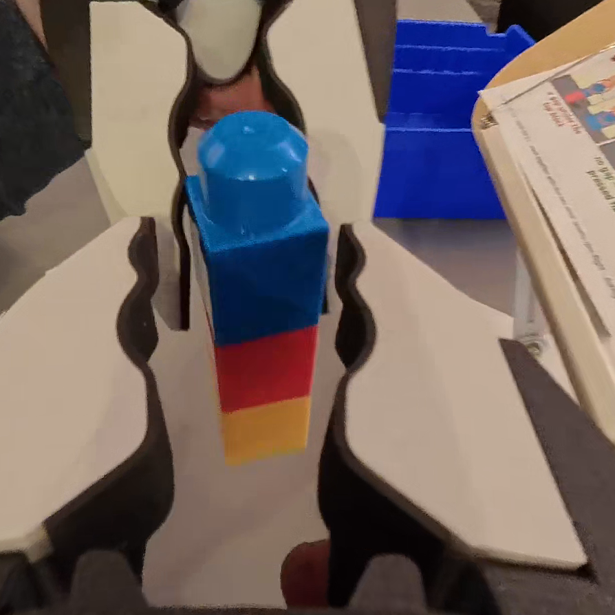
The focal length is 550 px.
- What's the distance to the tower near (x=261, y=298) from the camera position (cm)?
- around 14.5 centimeters
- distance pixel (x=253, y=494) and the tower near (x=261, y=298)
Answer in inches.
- around 8.7 inches
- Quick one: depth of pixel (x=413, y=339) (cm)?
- around 9.3 centimeters
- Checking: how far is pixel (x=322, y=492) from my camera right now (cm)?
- around 8.2 centimeters
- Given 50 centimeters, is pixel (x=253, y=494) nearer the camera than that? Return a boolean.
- true
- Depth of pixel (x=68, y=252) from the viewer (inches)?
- around 17.0 inches
